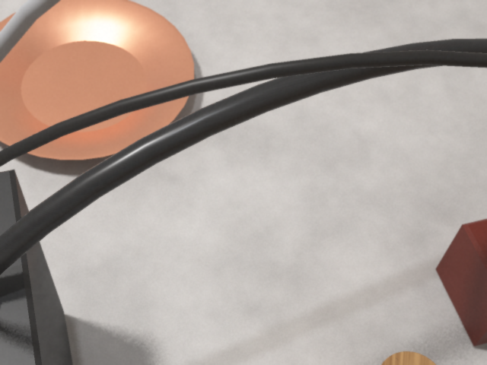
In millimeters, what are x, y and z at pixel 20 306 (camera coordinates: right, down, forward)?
(-82, 46, 262)

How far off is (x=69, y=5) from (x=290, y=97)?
0.34 m

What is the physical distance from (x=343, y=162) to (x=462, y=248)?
0.375ft

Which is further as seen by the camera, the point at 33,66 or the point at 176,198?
the point at 33,66

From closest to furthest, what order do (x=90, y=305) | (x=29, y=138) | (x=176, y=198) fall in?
(x=29, y=138) → (x=90, y=305) → (x=176, y=198)

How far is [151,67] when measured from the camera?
52.5 centimetres

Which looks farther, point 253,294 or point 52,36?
point 52,36

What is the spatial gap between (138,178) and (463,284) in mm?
217

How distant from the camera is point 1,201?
0.29m

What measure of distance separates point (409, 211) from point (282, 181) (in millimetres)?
86

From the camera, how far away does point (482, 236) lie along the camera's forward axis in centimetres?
39.7

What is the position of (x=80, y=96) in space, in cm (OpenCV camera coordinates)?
(-11.7, -6.1, 50.8)

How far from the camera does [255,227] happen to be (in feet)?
1.51

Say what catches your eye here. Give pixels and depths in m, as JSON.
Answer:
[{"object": "plate", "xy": [90, 75], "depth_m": 0.520}]

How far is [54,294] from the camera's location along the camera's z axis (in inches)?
14.62

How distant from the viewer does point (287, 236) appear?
45.7cm

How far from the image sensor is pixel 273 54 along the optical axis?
1.804 ft

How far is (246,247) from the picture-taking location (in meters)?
0.45
